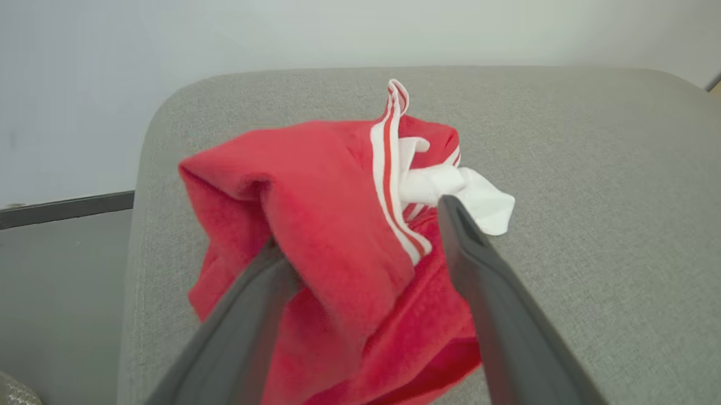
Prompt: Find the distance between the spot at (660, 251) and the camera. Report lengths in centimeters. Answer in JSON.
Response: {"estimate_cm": 25.2}

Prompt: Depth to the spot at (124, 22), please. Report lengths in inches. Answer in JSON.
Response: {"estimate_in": 13.9}

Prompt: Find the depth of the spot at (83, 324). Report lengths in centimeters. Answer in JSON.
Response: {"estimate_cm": 44.0}

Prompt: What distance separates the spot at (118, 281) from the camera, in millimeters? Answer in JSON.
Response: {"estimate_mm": 469}

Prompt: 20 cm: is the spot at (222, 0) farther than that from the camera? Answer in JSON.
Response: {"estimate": true}

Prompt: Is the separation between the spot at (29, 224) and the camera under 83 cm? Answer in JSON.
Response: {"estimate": true}

